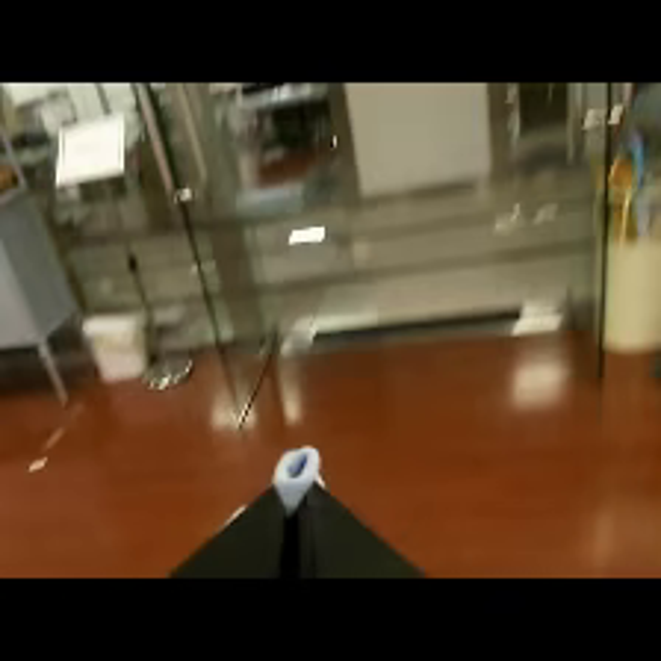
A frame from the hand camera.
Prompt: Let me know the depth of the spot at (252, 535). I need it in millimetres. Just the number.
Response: 157

